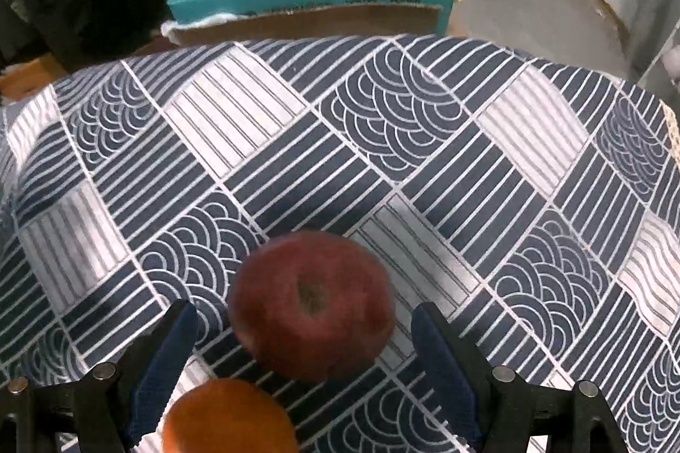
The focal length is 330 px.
Suppose a toy car drives from the orange at pixel (x=230, y=442) straight to the photo's left side. Does it have to cross the middle of the photo? Return JSON.
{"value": "no"}
Suppose the lens faces north horizontally: is the orange at pixel (x=230, y=442) more to the west or east of the image centre? Return JSON.
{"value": "west"}
